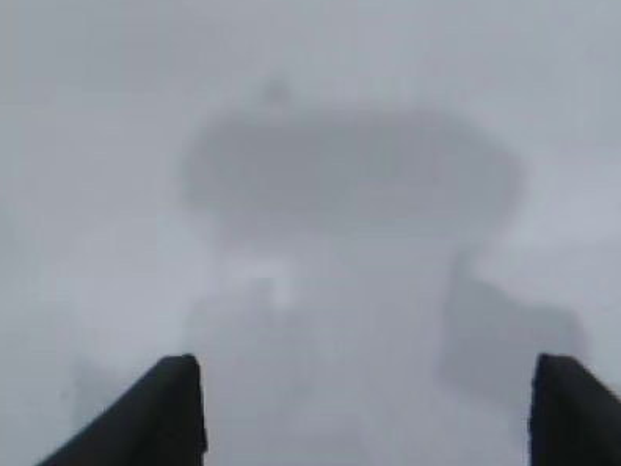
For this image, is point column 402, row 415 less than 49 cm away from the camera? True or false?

true

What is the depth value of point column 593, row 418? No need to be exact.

10 cm

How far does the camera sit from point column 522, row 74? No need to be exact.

21 cm

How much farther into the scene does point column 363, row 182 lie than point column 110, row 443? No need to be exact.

12 cm

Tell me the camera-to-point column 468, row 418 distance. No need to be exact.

21 cm

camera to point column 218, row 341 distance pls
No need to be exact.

22 cm

